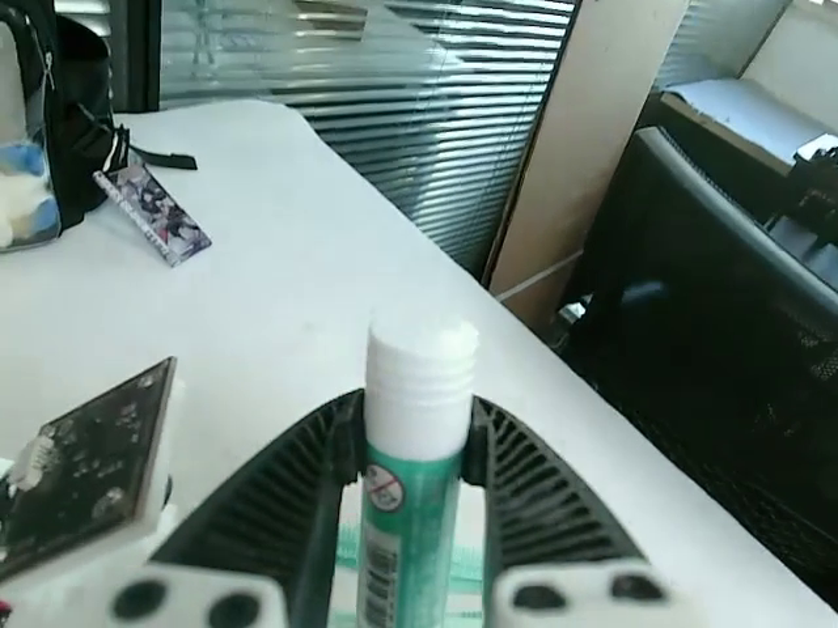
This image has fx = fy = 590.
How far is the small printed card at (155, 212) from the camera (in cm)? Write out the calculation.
Physical size ~ 9.5 cm
Opposite edges: (117, 170), (193, 255)
Size in pixels = sqrt((193 - 117)**2 + (255 - 170)**2) = 114 px
Depth = focal length * physical size / size in pixels = 590 * 9.5 / 114 = 49.2 cm
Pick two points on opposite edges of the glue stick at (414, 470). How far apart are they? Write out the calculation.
Physical size ~ 2.0 cm
Opposite edges: (367, 467), (459, 474)
Size in pixels = sqrt((459 - 367)**2 + (474 - 467)**2) = 92 px
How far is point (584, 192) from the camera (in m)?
1.383
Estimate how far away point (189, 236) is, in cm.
53.1
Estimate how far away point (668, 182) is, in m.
0.528
